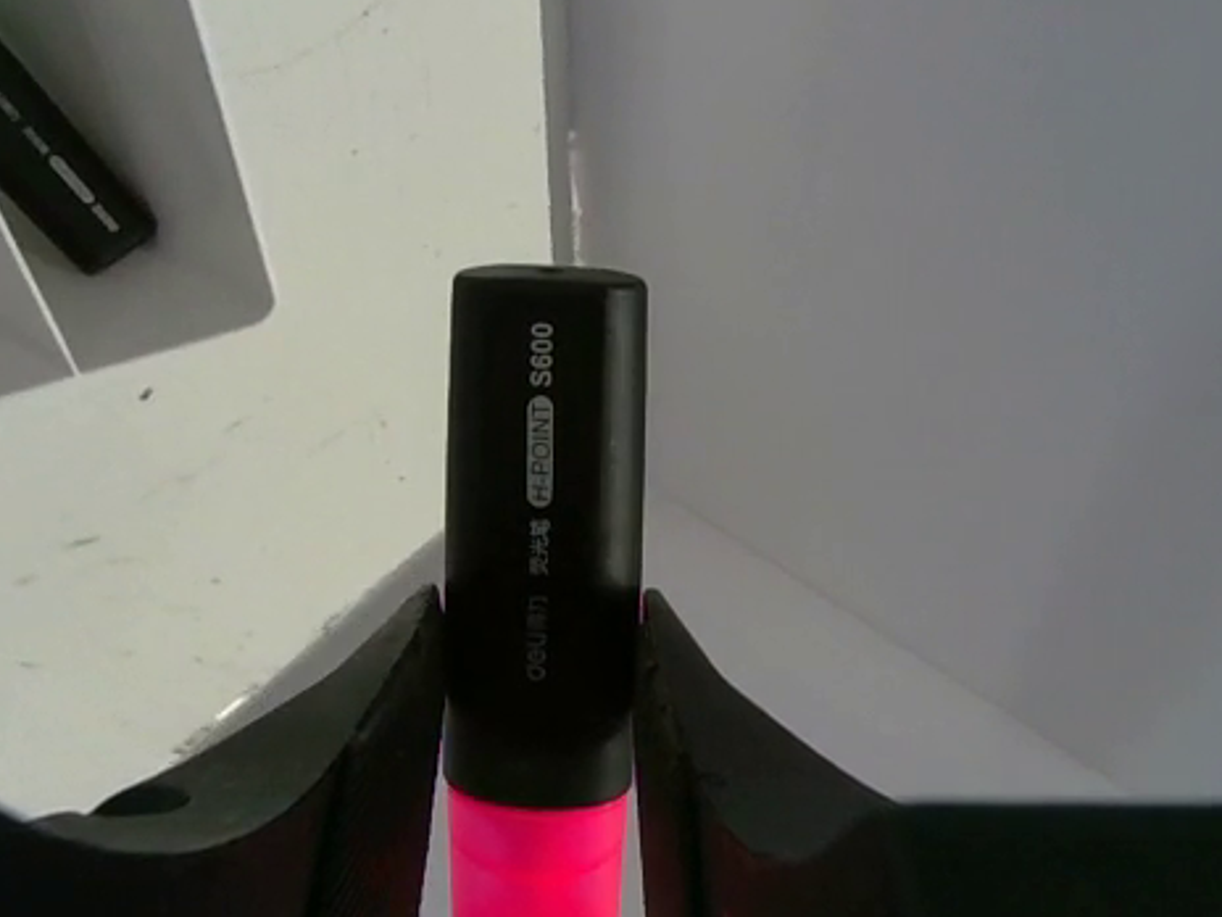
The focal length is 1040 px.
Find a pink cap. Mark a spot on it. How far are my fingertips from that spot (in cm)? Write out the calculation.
Where the fingertips would meet: at (536, 589), depth ≈ 14.9 cm
Pink cap: at (535, 873), depth ≈ 13.2 cm
Ahead = object depth - fingertip depth = 13.2 - 14.9 = -1.7 cm
Right of the fingertips ≈ 0.1 cm
Down from the fingertips ≈ 3.5 cm
Total distance = sqrt(ahead^2 + right^2 + down^2) = sqrt((-1.7)^2 + 0.1^2 + 3.5^2) = 3.9 cm
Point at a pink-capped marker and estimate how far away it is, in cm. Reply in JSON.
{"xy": [546, 341], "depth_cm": 12.6}
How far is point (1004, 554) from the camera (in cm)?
53.5
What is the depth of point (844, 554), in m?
0.629
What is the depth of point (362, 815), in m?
0.087
